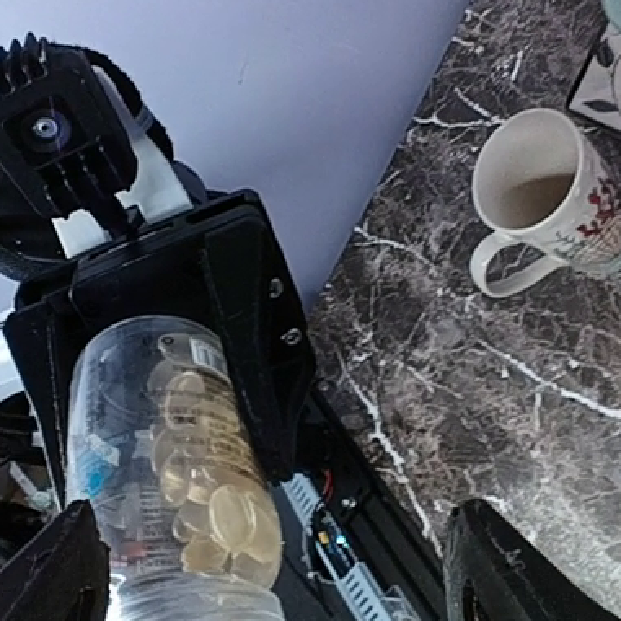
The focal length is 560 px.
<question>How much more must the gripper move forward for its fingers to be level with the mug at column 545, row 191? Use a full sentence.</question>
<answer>Depth-wise, along the approach, the mug at column 545, row 191 lies in front of the fingers by 0.314m.</answer>
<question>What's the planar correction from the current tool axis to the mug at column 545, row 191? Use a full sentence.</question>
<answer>The sideways and vertical offset from the gripper's axis to the mug at column 545, row 191 is 0.207m right and 0.043m down.</answer>
